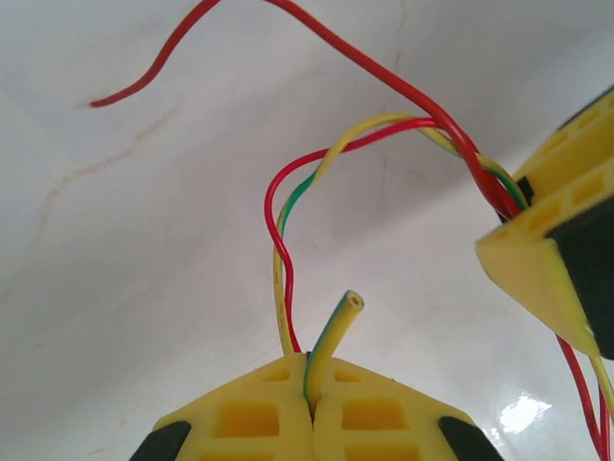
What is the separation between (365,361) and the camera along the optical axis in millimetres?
180

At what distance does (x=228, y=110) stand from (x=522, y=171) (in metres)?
0.136

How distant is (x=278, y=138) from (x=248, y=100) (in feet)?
0.083

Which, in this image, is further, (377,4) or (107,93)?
(377,4)

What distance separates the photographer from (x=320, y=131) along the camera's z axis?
8.00 inches

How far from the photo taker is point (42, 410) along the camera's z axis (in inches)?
6.21

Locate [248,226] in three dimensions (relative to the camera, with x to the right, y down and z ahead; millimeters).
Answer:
(-27, -2, 187)

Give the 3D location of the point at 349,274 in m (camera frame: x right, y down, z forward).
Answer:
(0.020, 0.021, 0.188)

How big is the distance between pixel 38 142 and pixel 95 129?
0.026 m

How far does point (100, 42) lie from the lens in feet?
0.649

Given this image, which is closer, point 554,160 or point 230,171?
point 554,160

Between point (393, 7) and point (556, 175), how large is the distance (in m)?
0.150

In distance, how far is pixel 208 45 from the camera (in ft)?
0.675

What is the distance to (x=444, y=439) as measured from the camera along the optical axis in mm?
58

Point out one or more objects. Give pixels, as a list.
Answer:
- red cable [333,39]

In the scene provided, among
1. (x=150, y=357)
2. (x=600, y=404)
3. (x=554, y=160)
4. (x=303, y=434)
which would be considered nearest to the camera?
(x=303, y=434)

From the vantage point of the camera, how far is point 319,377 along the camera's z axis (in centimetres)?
7.6

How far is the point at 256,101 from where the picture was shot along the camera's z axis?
202 mm
